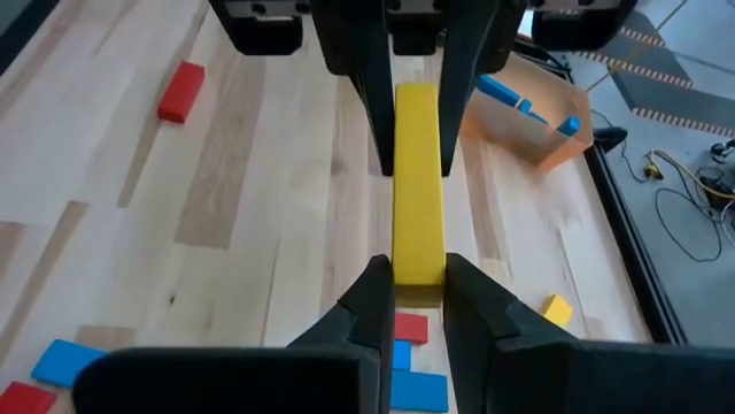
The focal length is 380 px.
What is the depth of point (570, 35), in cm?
18.0
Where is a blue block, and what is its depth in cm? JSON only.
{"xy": [67, 357], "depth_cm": 24.8}
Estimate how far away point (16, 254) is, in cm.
28.1
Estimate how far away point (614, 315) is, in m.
0.443
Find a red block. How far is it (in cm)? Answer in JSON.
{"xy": [179, 97], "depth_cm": 38.5}
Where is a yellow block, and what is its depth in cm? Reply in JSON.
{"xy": [419, 251], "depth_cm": 10.2}
